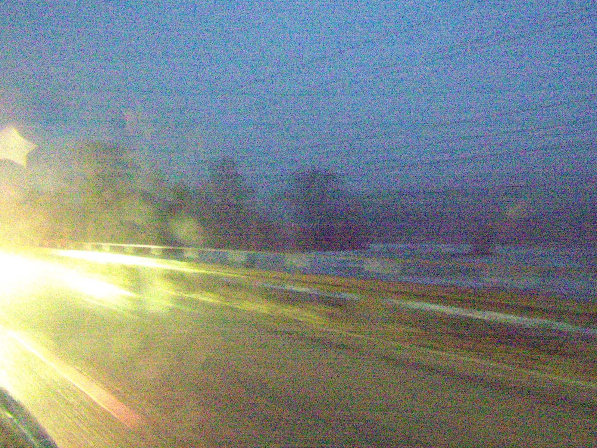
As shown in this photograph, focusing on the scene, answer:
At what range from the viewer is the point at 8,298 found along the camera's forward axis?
339 inches

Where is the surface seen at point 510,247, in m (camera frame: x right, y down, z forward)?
(3.56, 0.38, 6.16)

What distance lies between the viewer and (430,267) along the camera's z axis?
40.4 metres

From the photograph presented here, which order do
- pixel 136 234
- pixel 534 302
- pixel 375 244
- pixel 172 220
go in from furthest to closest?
1. pixel 172 220
2. pixel 136 234
3. pixel 534 302
4. pixel 375 244

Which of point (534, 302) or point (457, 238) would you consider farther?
point (534, 302)

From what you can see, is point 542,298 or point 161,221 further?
point 161,221

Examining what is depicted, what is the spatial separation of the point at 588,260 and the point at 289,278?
23.7m

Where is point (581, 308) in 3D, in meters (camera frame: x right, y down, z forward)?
(12.58, 3.64, 16.18)

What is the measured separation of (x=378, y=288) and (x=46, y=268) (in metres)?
17.5

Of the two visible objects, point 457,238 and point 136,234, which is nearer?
point 457,238

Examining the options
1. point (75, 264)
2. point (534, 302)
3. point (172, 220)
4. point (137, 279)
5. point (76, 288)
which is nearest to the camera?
point (76, 288)

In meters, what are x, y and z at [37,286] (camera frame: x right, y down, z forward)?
(-7.38, 1.71, 10.79)

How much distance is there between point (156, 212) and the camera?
7340 cm

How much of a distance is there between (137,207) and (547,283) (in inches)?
2605

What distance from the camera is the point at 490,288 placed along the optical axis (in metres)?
19.8

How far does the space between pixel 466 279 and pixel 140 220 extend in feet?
211

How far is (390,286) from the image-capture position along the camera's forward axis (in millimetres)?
22955

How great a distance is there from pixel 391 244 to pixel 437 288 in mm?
15183

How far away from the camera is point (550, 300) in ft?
56.6

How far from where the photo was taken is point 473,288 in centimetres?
2037

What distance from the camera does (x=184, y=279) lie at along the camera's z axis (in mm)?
11700

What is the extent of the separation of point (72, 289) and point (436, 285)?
18.5 meters

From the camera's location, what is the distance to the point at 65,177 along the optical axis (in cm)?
7915
